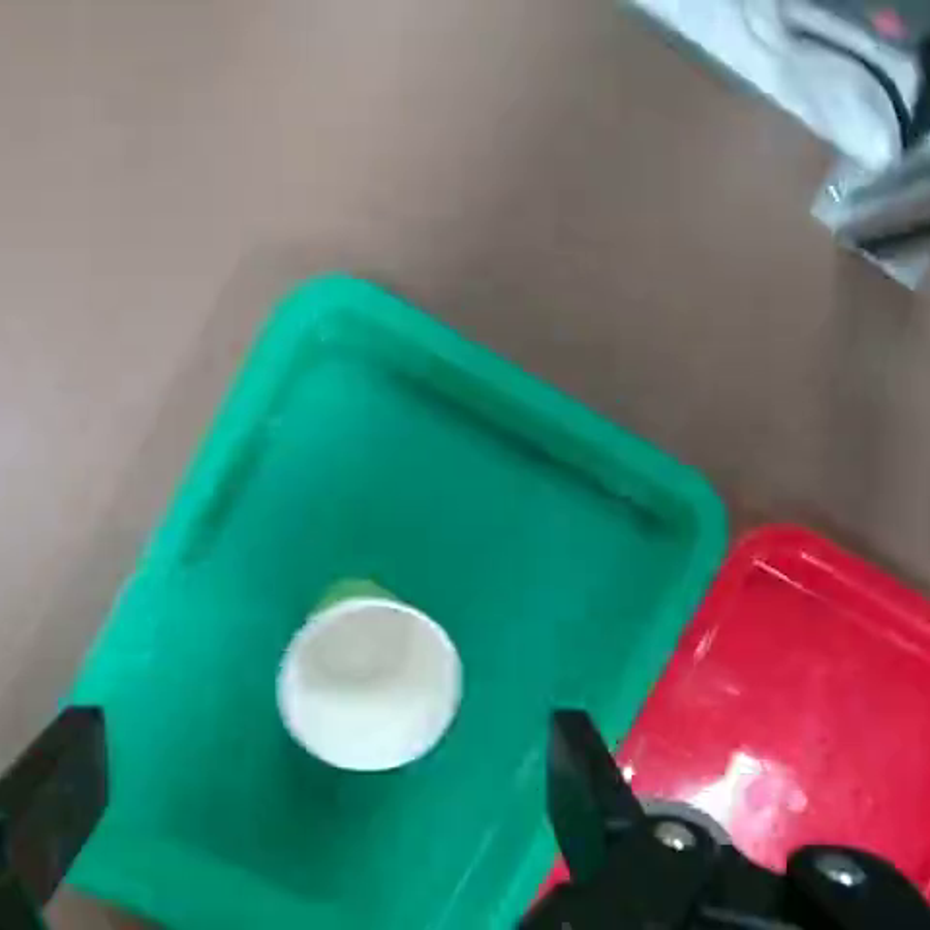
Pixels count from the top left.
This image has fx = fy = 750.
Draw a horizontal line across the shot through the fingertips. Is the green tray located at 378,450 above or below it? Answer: above
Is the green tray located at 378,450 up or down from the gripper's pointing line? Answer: up
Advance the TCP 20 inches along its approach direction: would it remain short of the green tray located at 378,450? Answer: no
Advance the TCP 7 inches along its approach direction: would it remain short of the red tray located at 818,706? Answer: yes
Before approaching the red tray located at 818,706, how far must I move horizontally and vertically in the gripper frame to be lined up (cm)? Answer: 26.5 to the right, then 11.9 down
